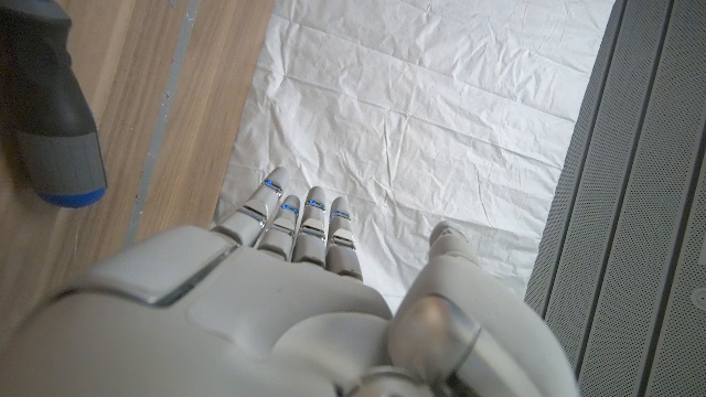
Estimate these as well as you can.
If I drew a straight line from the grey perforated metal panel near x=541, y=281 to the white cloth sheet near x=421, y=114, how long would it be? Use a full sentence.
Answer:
The grey perforated metal panel near x=541, y=281 and the white cloth sheet near x=421, y=114 sit about 131.7 cm from each other.
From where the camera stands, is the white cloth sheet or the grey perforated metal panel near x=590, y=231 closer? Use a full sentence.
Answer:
Between the white cloth sheet and the grey perforated metal panel near x=590, y=231, the lens is nearest to the white cloth sheet.
